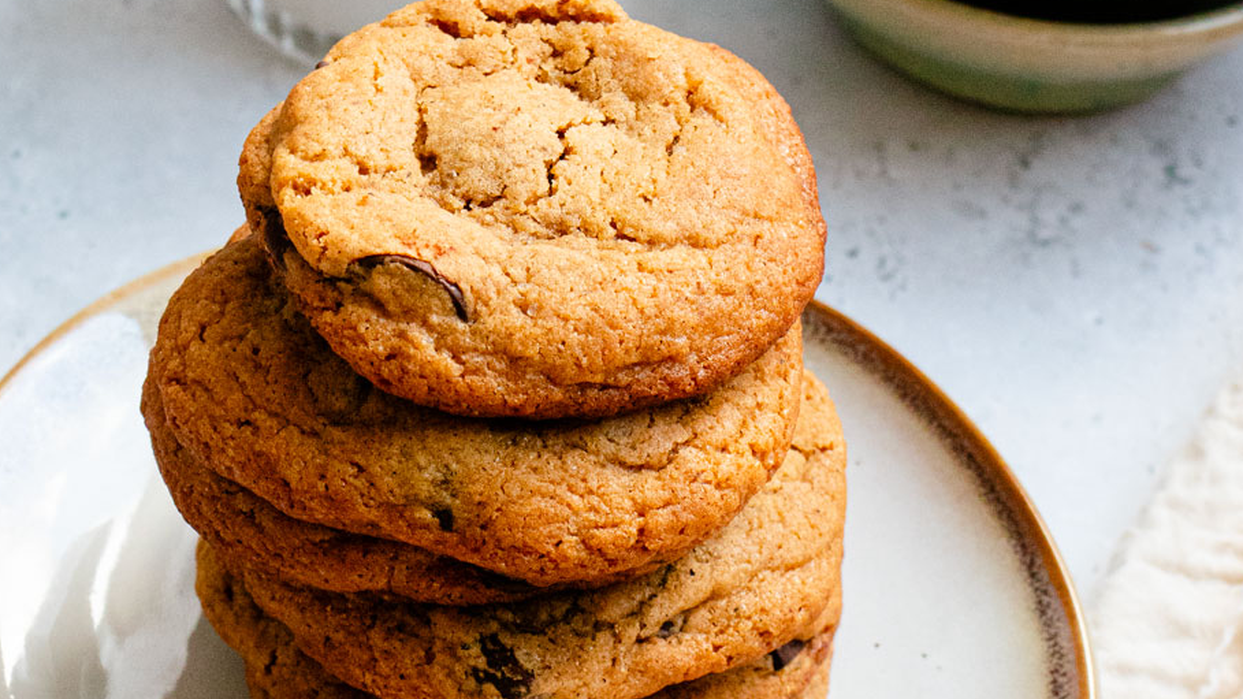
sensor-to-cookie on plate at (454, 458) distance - 42 cm
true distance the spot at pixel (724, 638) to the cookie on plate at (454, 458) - 5 cm
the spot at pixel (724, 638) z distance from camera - 45 cm
